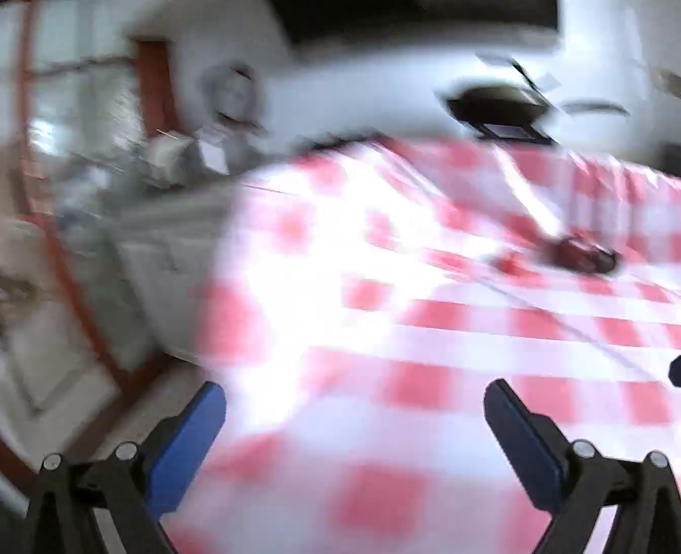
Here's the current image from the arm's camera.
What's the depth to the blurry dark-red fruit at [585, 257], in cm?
approximately 37.1 centimetres
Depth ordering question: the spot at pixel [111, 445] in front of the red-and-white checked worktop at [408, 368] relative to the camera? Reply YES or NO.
NO
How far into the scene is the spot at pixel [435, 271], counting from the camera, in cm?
approximately 41.4 centimetres
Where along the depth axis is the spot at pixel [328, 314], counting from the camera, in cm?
approximately 30.7 centimetres
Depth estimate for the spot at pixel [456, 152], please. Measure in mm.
approximately 444 millimetres
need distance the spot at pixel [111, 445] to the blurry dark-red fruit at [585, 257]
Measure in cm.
approximately 168.5 centimetres
